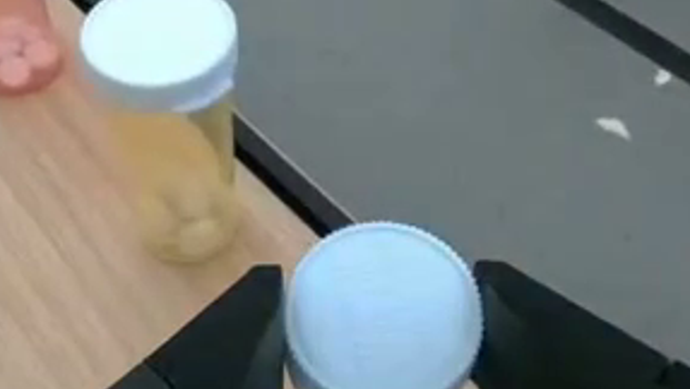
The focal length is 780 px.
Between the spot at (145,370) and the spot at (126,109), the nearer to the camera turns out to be the spot at (145,370).
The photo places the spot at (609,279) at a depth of 123 cm.
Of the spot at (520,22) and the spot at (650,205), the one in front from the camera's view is the spot at (650,205).
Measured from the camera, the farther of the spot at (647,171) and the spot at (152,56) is the spot at (647,171).
